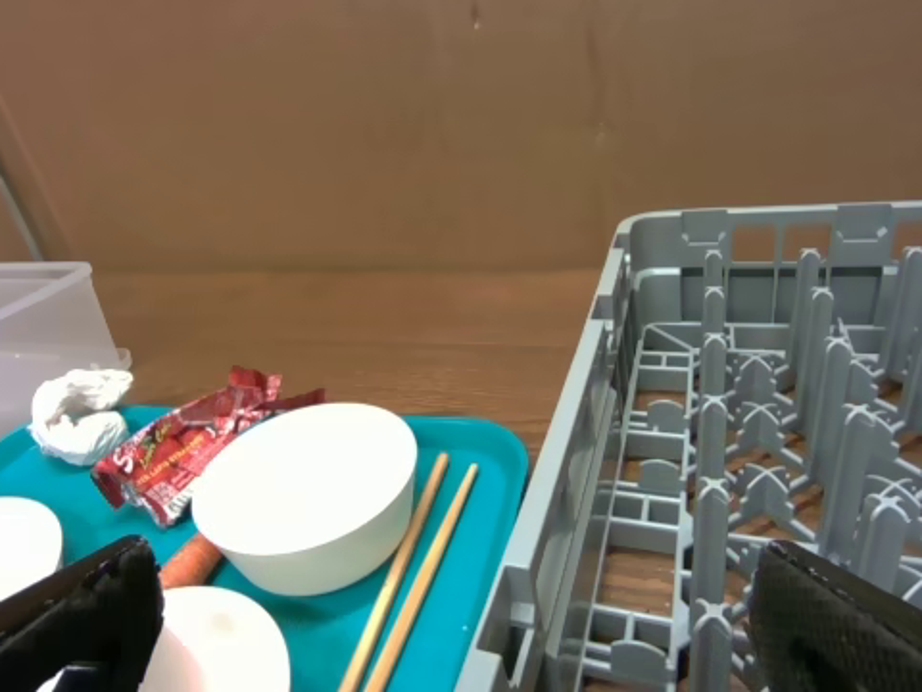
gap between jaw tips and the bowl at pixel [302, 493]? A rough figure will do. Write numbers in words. ten inches
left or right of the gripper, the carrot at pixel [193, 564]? left
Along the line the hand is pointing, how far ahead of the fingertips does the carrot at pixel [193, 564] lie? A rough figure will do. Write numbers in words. seven inches
